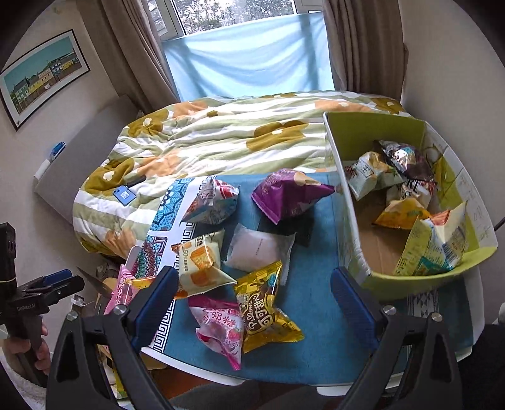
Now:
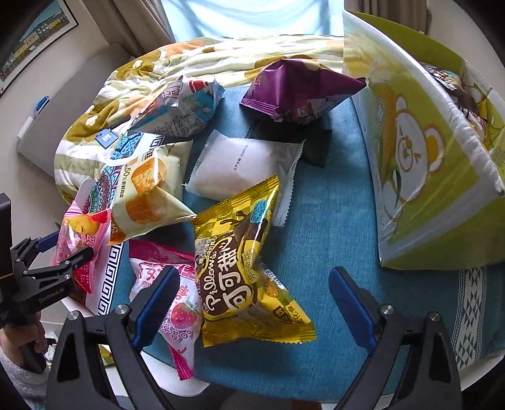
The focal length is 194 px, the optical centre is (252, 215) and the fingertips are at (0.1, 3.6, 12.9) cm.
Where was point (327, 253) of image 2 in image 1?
[310, 297]
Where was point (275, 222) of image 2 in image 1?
[280, 283]
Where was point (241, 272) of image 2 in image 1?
[267, 309]
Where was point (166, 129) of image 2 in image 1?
[204, 220]
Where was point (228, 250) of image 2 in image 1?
[259, 300]
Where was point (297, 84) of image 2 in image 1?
[291, 194]
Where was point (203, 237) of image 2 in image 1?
[241, 293]
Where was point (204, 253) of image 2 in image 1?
[245, 302]
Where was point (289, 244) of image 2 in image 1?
[289, 294]
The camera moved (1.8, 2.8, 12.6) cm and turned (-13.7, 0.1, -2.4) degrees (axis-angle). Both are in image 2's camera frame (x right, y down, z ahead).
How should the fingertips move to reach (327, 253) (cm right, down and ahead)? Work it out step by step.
Same point in image 1: (310, 297)
Lens distortion: too large to triangulate
Depth ≈ 14.5 cm
Right of the camera ≈ 6.0 cm
Down from the camera ≈ 3.0 cm
Offset = (right, down, depth) − fingertips = (6.0, 3.0, 14.5) − (0.1, 3.6, 12.9) = (5.9, -0.6, 1.6) cm
Between the fingers? no
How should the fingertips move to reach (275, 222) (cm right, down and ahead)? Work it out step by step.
Same point in image 1: (280, 283)
Lens distortion: too large to triangulate
Depth ≈ 14.7 cm
Right of the camera = (x − centre x) × depth ÷ focal length = (275 − 252) × 14.7 ÷ 194 = 1.7 cm
Down from the camera = (y − centre y) × depth ÷ focal length = (222 − 215) × 14.7 ÷ 194 = 0.5 cm
Offset = (right, down, depth) − fingertips = (1.7, 0.5, 14.7) − (0.1, 3.6, 12.9) = (1.6, -3.1, 1.8) cm
Between the fingers? no
